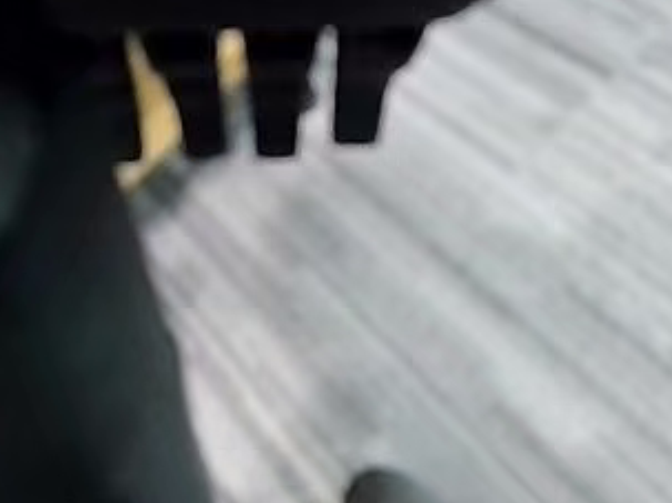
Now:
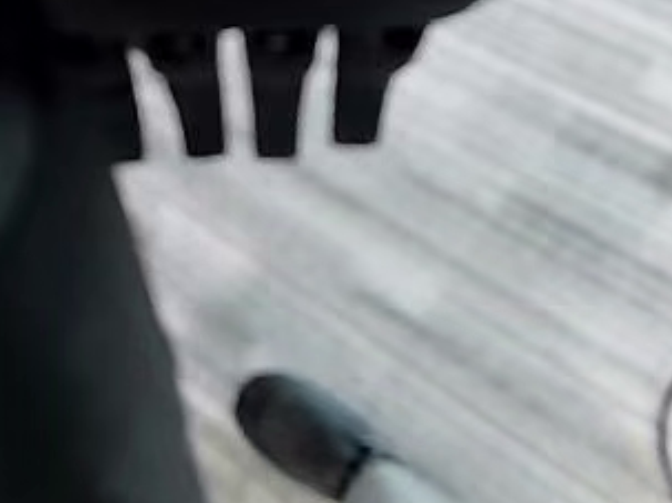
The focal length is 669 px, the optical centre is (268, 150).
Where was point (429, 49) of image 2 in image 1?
[614, 162]
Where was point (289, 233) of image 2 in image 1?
[430, 326]
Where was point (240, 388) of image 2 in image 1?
[354, 476]
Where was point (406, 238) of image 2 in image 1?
[559, 360]
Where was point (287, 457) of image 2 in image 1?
out of view
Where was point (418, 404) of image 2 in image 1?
out of view
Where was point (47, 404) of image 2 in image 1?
on the gripper
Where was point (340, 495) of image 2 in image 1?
out of view
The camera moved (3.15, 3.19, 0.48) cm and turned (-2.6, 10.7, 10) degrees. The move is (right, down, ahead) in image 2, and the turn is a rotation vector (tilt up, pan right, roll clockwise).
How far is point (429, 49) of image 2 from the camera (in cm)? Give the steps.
Same point in image 1: (614, 162)
Lens distortion: small
With the camera's turn undone = (614, 162) rotated by (2.6, -10.7, -10) degrees = (464, 86)
Disparity in y = 86 - 49 = 37 px
Pixels from centre = 86 - 150 = -64 px
Depth = (focal length * move down - pixels from centre * move ahead) / disparity = (669 * 3.19 - (-64) * 0.48) / 37 = (2134.11 - (-30.72)) / 37 = 2164.83 / 37 = 58.5 cm
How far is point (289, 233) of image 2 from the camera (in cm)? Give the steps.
Same point in image 1: (430, 326)
Lens distortion: small
With the camera's turn undone = (430, 326) rotated by (2.6, -10.7, -10) degrees = (326, 270)
Disparity in x = 326 - 289 = 37 px
Pixels from centre = 326 - 268 = 58 px
Depth = (focal length * move right - pixels from centre * move ahead) / disparity = (669 * 3.15 - 58 * 0.48) / 37 = (2107.35 - 27.84) / 37 = 2079.51 / 37 = 56.2 cm
